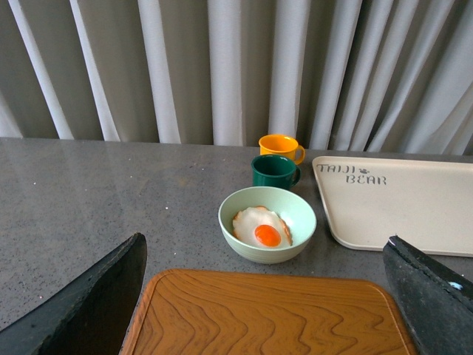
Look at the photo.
* **finger-to-green bowl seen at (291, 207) gap:** 0.349 metres
* **the wooden cutting board seen at (193, 310) target offset from the gripper tips:** 0.056 metres left, 0.216 metres down, 0.132 metres forward
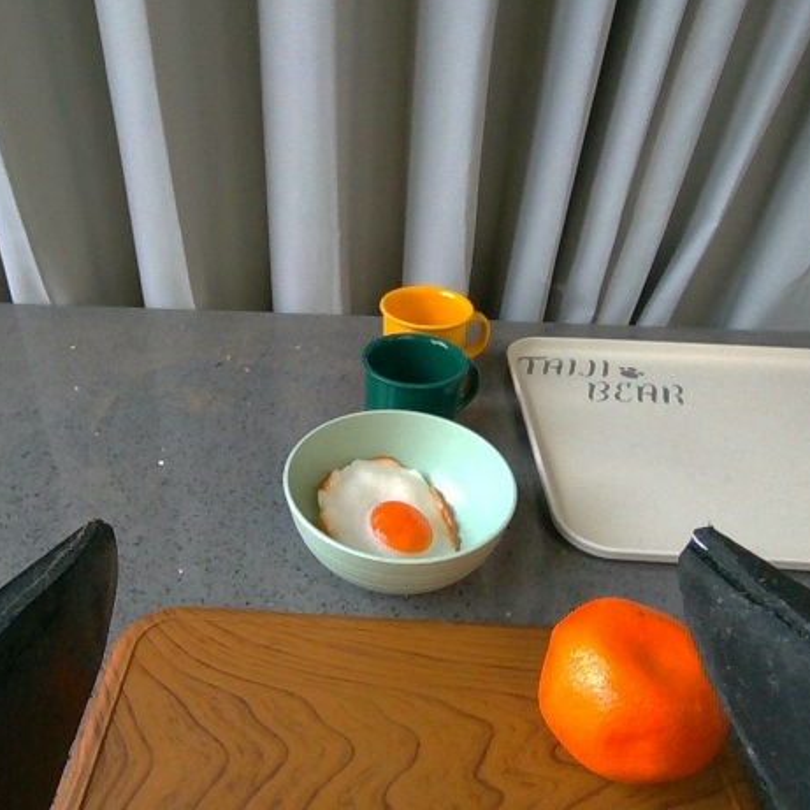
* **finger-to-green bowl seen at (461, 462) gap:** 0.347 metres
* **the wooden cutting board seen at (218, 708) target offset from the gripper tips:** 0.060 metres left, 0.216 metres down, 0.130 metres forward
